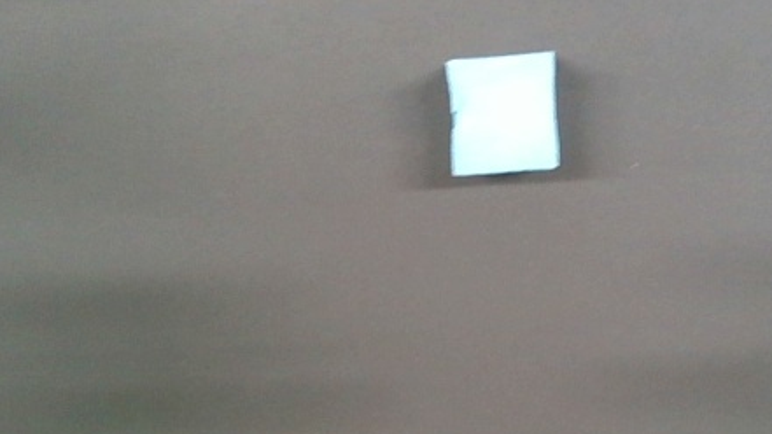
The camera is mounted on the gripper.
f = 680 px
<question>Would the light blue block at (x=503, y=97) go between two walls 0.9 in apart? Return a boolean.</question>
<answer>false</answer>
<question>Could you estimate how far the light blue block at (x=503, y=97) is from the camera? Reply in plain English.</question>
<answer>I'd estimate 14.9 in.</answer>
